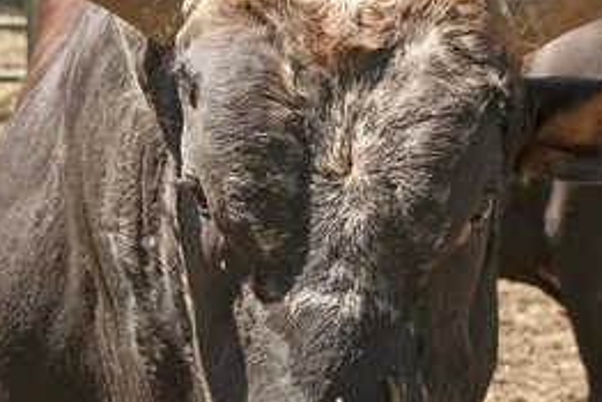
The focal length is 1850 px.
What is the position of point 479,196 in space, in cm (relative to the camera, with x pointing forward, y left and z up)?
(267, -26, 1)

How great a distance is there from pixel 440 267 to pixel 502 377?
454 centimetres

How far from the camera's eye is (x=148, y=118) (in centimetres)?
310

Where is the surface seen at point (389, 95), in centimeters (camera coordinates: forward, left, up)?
(258, -12, 15)

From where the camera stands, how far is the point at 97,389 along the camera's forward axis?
3.29 m

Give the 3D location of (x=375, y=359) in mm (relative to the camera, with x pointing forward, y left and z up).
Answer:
(2482, -100, -212)

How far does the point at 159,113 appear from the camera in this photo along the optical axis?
2914 millimetres

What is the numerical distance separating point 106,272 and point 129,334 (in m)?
0.12

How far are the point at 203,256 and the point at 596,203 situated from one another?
3.27 metres

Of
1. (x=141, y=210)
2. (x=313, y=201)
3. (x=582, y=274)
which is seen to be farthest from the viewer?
(x=582, y=274)

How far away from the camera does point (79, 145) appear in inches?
132

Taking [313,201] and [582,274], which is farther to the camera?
[582,274]

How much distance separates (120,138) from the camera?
316cm

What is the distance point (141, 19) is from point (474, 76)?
539mm

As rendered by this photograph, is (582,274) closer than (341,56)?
No

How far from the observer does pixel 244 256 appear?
8.53 ft

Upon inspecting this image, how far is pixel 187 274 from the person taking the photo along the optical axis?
9.42 feet

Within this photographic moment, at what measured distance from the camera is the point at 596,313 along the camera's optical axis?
5.89 m

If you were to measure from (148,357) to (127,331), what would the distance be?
65mm

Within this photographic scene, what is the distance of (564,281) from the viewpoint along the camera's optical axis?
6.00 metres

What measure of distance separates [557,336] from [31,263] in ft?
14.9

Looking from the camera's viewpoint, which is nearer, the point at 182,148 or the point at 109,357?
the point at 182,148

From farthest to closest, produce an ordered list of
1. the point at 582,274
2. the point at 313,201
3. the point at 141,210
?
the point at 582,274, the point at 141,210, the point at 313,201
